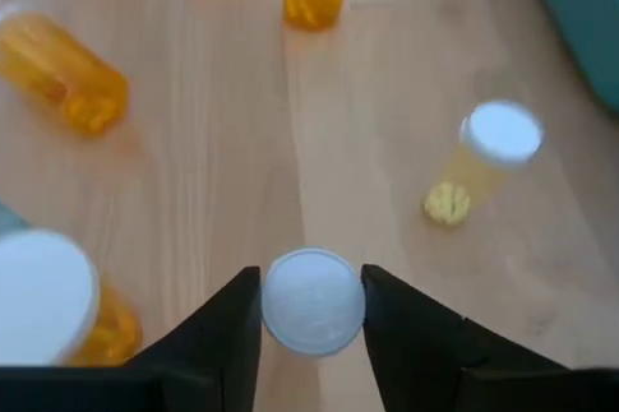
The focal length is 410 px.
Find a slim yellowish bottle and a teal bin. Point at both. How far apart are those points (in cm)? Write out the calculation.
Slim yellowish bottle: at (313, 7), depth ~ 25.2 cm
Teal bin: at (614, 13), depth ~ 20.7 cm
Offset in the image plane ~ 15.0 cm
Depth offset = 25.2 - 20.7 = 4.5 cm
Distance = sqrt(offset in the image plane**2 + depth offset**2) = sqrt(15.0**2 + 4.5**2) = 15.7 cm
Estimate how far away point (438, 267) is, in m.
0.191
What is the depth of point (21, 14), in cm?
21.1
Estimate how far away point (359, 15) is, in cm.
27.3
